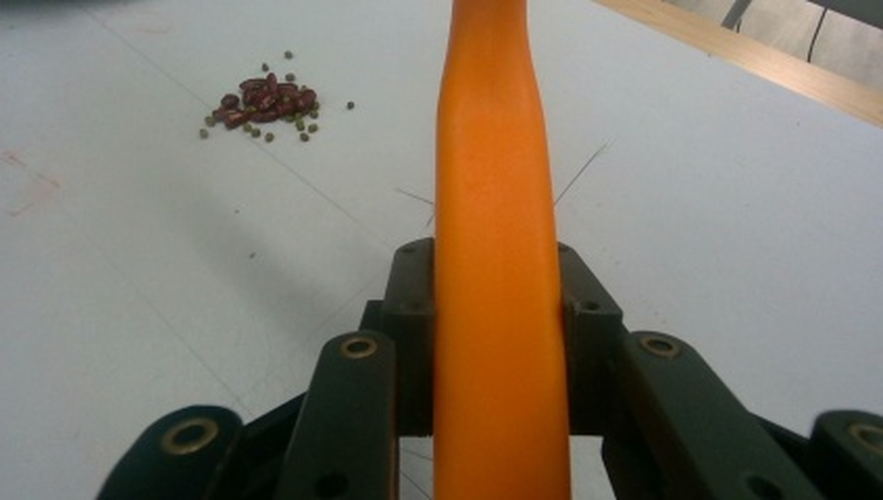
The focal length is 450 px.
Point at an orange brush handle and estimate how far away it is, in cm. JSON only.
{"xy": [500, 380], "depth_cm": 7.5}
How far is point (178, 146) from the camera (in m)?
0.25
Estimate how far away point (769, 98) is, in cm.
32.0
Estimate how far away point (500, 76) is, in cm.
10.1
